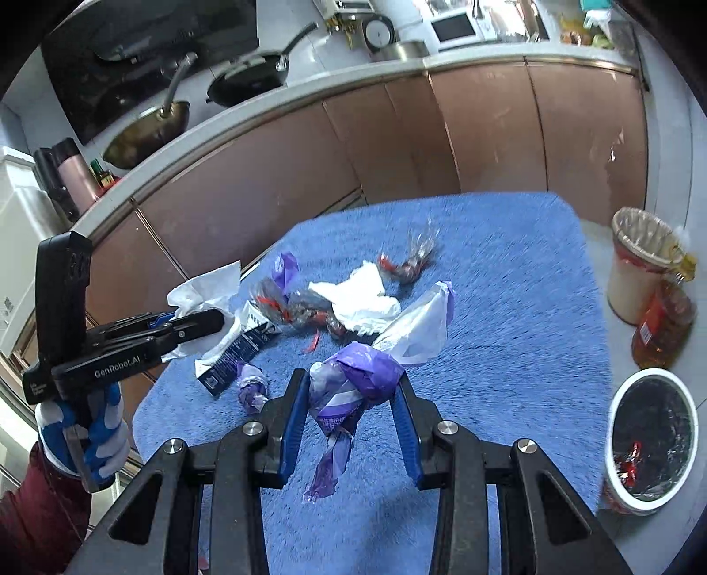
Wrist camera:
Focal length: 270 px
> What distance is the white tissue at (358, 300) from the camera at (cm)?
about 28.6 centimeters
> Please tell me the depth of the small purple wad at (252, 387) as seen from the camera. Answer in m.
about 0.265 meters
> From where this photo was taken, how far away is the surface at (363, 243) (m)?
about 0.435 meters
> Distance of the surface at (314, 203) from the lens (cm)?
about 71.4 centimeters
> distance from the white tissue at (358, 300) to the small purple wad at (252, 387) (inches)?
about 5.7 inches
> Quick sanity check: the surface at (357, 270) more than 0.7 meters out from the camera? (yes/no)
no
